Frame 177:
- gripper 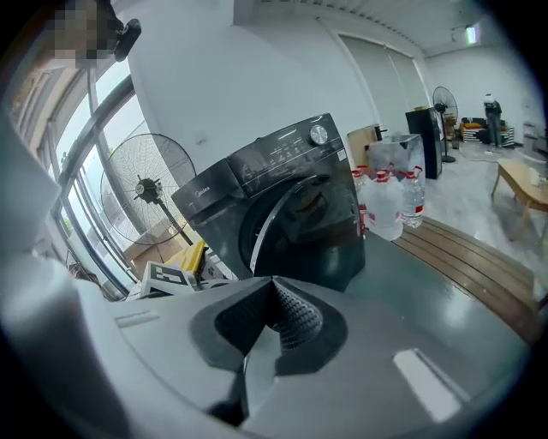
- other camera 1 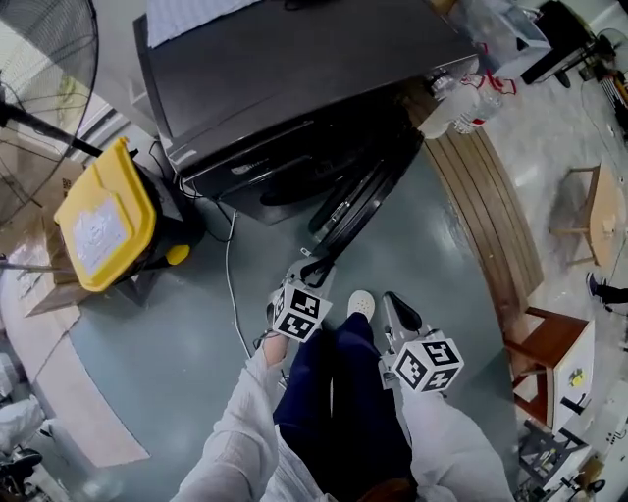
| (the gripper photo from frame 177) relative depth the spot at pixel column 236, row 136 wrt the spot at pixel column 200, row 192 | 63.9 cm |
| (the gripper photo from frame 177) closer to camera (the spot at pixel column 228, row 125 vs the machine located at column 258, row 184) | the machine located at column 258, row 184 |
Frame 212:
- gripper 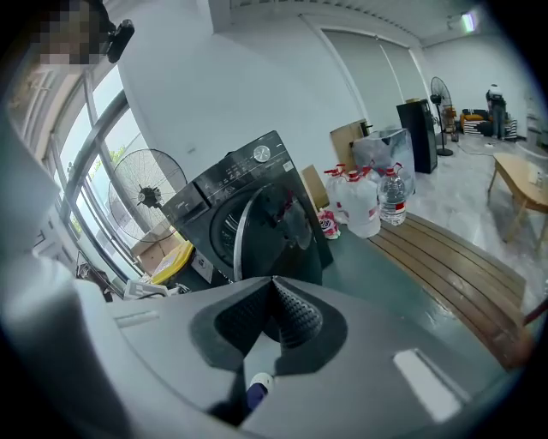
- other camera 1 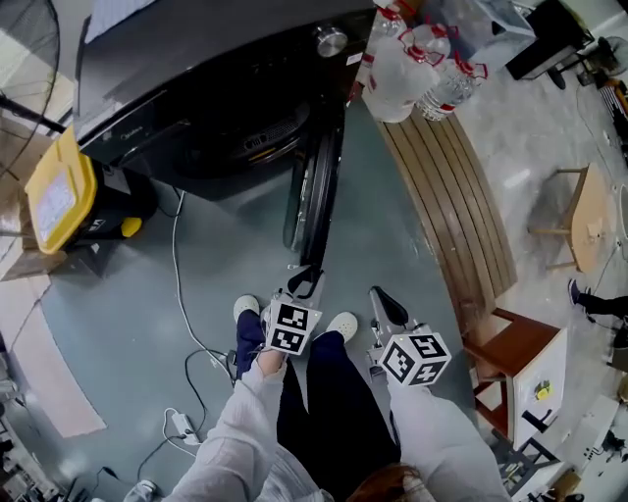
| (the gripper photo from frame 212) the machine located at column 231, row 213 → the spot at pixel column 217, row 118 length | 105.2 cm |
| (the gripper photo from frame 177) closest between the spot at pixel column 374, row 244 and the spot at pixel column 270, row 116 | the spot at pixel column 374, row 244 |
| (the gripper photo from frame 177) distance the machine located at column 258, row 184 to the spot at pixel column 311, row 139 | 22.3 cm |
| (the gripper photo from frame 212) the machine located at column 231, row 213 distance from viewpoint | 53.5 cm |
